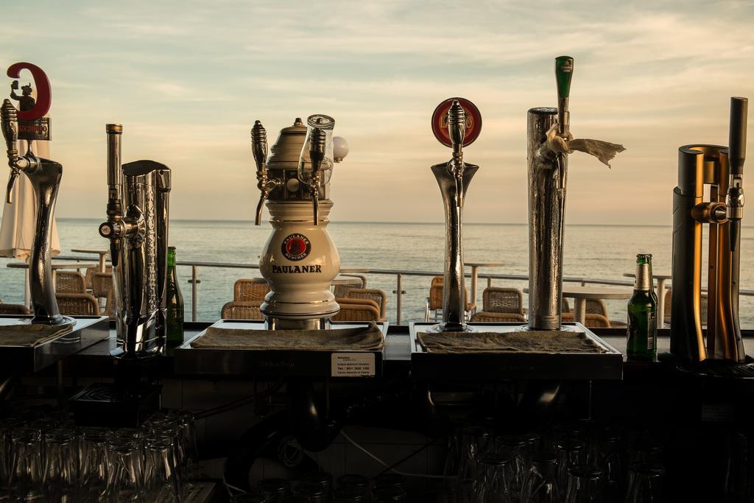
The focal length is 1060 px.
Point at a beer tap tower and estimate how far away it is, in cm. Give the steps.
Pixel: (547, 205)
Edges: (540, 329), (557, 58)
Apparent size = √((557 - 540)² + (329 - 58)²) = 272 px
Actual size ≈ 60.1 cm
Depth = focal length · actual size / apparent size = 1060 · 60.1 / 272 = 234.2 cm
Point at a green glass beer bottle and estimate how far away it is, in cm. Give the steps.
Pixel: (642, 314)
Edges: (640, 360), (644, 253)
Apparent size = √((644 - 640)² + (360 - 253)²) = 107 px
Actual size ≈ 23.1 cm
Depth = focal length · actual size / apparent size = 1060 · 23.1 / 107 = 228.8 cm
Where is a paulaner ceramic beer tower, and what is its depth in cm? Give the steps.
Pixel: (297, 223)
Edges: (296, 119), (301, 328)
Apparent size = √((301 - 296)² + (328 - 119)²) = 209 px
Actual size ≈ 45.7 cm
Depth = focal length · actual size / apparent size = 1060 · 45.7 / 209 = 231.8 cm
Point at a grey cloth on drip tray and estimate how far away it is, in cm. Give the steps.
Pixel: (291, 339)
Edges: (191, 344), (382, 339)
Apparent size = √((382 - 191)² + (344 - 339)²) = 191 px
Actual size ≈ 39.7 cm
Depth = focal length · actual size / apparent size = 1060 · 39.7 / 191 = 220.3 cm
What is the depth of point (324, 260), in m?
2.33
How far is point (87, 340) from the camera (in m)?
2.40
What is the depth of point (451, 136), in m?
2.33
